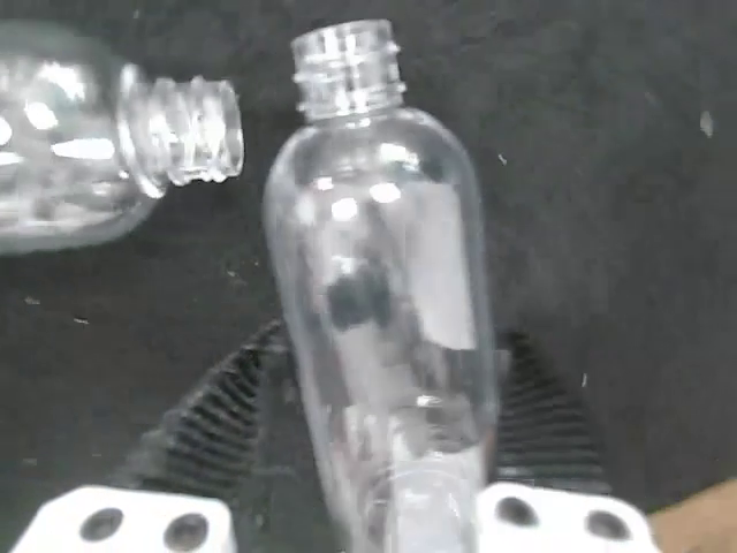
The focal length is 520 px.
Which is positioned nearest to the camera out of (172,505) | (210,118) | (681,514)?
(172,505)

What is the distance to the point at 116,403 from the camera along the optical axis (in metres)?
0.151

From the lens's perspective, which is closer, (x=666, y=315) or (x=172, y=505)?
(x=172, y=505)

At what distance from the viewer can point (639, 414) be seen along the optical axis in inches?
6.40

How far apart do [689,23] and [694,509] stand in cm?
15.0

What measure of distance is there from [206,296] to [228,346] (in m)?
0.016

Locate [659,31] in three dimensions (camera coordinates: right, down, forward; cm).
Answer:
(7.1, -5.6, 12.4)

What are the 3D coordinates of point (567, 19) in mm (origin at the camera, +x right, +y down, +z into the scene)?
(48, -58, 122)

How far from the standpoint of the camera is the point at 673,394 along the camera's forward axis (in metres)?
0.161

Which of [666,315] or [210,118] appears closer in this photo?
[210,118]

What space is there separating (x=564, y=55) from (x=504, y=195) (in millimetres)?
35

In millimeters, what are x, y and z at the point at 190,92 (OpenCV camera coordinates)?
(-35, -36, 106)

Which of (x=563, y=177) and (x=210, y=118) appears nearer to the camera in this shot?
(x=210, y=118)

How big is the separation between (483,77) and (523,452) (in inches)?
3.32

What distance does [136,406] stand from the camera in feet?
0.497

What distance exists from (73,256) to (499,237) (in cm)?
11.1

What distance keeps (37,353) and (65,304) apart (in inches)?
0.69

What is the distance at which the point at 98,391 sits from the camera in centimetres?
14.9

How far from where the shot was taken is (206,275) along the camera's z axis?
0.139m

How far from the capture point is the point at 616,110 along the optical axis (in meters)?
0.129

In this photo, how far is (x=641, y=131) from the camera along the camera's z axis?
0.131 m

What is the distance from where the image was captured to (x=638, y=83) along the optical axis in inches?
5.02

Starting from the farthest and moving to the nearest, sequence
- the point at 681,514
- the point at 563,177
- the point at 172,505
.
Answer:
the point at 681,514 > the point at 563,177 > the point at 172,505
